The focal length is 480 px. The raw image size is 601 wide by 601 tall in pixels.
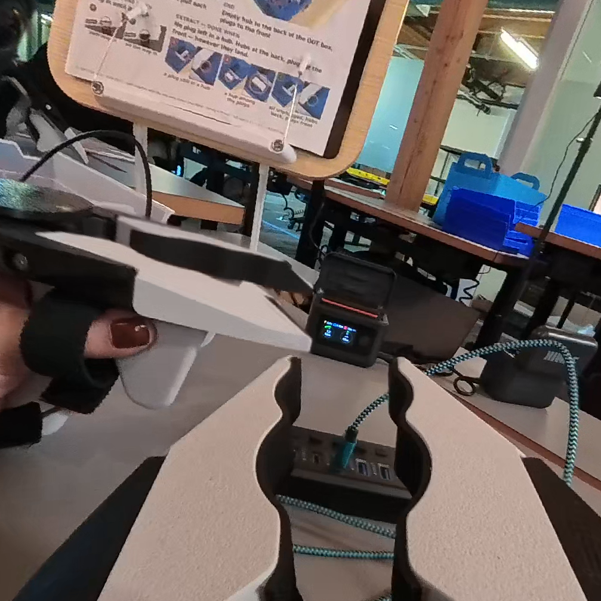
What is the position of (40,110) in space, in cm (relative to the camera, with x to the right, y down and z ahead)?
(-38.1, -26.0, 85.1)

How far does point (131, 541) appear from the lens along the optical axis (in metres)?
0.073

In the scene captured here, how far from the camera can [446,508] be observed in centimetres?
7.5

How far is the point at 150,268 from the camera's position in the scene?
182mm

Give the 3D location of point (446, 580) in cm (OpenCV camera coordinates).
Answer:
(2.2, 4.1, 6.1)

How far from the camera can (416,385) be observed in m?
0.114

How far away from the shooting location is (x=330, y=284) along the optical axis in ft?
1.672

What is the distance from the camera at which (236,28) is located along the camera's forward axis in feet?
1.830

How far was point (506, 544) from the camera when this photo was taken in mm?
66

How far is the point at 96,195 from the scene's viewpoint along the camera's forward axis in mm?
476

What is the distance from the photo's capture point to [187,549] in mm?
71
